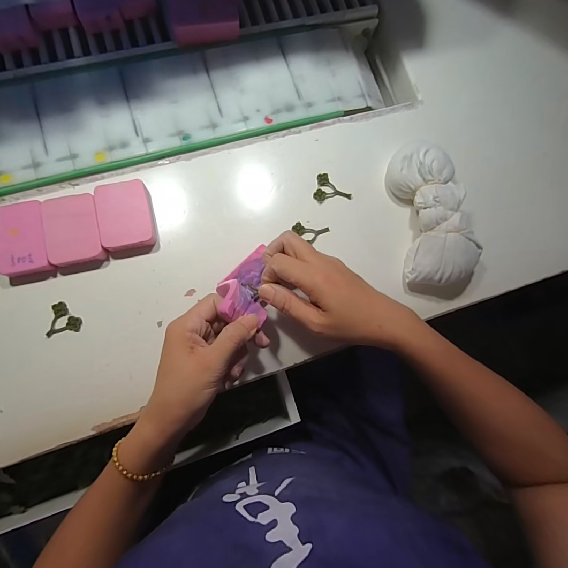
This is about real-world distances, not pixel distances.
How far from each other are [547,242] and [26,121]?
2.286ft

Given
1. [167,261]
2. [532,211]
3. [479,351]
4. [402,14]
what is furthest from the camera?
[479,351]

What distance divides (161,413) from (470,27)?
0.666m

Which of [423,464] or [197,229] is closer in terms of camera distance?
[197,229]

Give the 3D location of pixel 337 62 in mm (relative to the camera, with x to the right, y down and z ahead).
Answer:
(65, -274, 382)

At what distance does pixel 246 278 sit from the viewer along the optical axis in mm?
319

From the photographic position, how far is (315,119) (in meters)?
0.369

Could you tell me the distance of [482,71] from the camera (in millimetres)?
505

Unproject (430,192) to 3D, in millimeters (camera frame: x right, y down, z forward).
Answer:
(157, -99, 340)

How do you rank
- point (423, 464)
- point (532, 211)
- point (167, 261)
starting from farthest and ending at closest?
point (423, 464) → point (167, 261) → point (532, 211)

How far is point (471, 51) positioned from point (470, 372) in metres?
0.513

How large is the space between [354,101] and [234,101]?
14.6cm

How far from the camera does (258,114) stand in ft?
1.164

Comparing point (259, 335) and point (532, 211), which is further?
point (532, 211)

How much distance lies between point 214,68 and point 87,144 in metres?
0.169

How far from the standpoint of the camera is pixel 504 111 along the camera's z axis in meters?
0.508

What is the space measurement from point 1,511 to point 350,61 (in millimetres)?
677

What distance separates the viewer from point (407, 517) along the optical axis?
0.246m

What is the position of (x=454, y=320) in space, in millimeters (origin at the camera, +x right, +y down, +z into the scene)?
(712, 155, 1347)

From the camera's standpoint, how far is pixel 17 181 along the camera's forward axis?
1.003ft

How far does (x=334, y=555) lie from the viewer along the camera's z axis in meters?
0.217

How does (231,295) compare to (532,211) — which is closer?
(231,295)

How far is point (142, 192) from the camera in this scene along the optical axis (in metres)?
0.310
